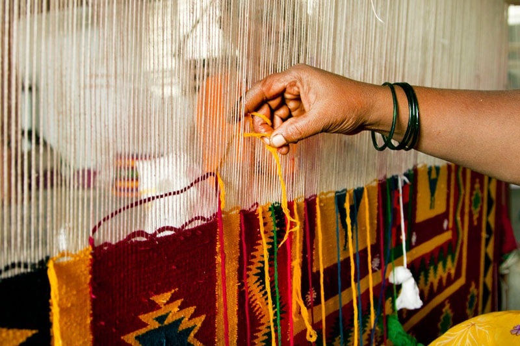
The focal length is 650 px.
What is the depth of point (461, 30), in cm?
99.3
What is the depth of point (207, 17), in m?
0.592
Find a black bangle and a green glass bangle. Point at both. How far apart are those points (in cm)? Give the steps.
Black bangle: at (411, 125), depth ~ 62.9 cm
Green glass bangle: at (392, 127), depth ~ 62.7 cm
Offset in the image plane ~ 1.8 cm
Depth offset = 62.9 - 62.7 = 0.2 cm
Distance = sqrt(offset in the image plane**2 + depth offset**2) = sqrt(1.8**2 + 0.2**2) = 1.8 cm
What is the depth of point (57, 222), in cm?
51.5
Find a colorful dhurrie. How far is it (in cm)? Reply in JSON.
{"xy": [305, 269], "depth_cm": 72.4}
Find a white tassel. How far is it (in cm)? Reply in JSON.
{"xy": [405, 272], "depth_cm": 85.0}
